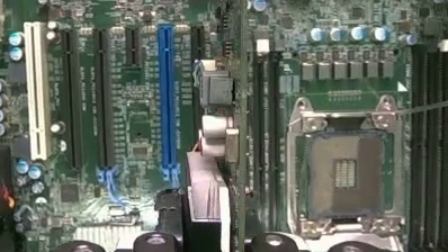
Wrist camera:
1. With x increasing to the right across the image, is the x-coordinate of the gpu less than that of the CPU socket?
yes
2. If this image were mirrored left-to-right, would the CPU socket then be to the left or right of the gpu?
left
